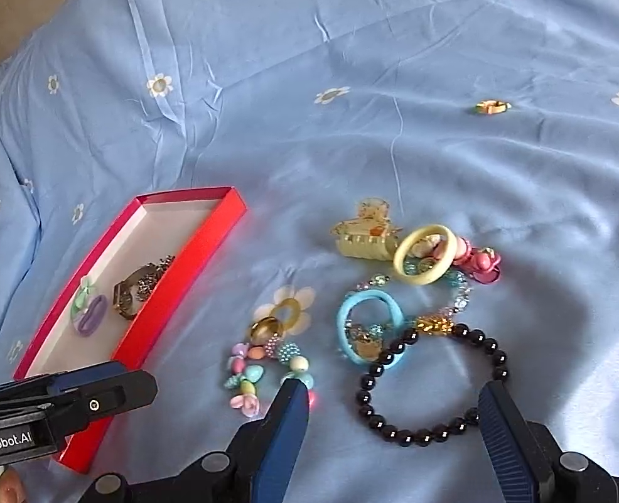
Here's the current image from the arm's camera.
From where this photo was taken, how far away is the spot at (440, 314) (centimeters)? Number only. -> 17.8
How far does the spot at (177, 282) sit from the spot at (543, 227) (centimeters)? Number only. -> 27.2
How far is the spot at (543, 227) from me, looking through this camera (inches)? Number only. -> 7.2
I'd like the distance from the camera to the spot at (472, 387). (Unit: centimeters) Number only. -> 14.5
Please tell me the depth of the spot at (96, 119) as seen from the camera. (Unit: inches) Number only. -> 25.2
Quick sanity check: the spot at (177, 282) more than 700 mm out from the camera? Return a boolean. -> false
